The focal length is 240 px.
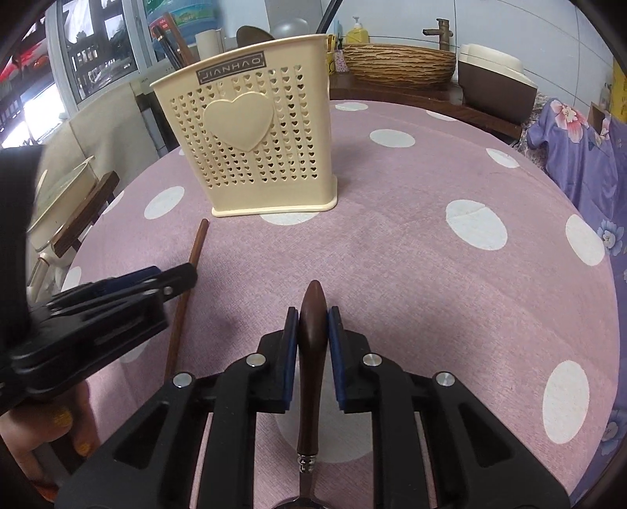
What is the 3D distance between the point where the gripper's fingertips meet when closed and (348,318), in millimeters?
35

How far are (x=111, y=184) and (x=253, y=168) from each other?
0.498m

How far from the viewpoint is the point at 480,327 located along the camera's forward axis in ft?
0.435

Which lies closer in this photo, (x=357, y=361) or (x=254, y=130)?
(x=357, y=361)

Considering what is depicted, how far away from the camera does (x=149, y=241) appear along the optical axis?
238 mm

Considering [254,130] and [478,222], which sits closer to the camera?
[254,130]

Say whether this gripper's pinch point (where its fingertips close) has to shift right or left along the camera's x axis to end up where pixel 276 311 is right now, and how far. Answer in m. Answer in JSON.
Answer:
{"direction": "left", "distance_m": 0.027}

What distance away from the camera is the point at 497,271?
0.515ft

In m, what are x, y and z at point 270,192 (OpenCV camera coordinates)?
(-0.038, -0.057, 0.217)

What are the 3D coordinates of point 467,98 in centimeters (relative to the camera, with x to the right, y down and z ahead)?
(41.1, -41.3, 44.0)

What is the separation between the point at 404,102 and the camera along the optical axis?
529 mm

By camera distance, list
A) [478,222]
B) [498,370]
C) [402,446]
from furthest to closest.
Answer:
1. [478,222]
2. [498,370]
3. [402,446]

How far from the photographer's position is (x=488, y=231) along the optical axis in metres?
0.185

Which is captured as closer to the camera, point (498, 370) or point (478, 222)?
point (498, 370)

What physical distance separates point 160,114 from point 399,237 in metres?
1.030

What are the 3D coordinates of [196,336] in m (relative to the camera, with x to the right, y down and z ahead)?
(-0.086, 0.061, 0.157)

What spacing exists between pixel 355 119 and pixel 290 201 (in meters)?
0.271

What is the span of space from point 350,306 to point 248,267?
8.9 cm

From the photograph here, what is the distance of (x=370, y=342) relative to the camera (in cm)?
14.2

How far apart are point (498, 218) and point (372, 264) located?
154 millimetres

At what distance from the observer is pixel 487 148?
0.289 metres

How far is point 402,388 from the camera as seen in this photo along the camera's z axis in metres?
0.061

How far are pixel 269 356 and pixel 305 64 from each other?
16.7 centimetres

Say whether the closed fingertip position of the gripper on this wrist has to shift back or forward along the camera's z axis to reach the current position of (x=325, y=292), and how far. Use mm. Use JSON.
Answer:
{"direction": "forward", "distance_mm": 41}

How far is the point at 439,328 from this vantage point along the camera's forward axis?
139 mm

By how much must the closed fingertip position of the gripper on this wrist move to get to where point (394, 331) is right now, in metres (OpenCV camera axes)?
(0.052, 0.014, 0.014)

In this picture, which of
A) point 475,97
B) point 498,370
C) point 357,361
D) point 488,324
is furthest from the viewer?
point 475,97
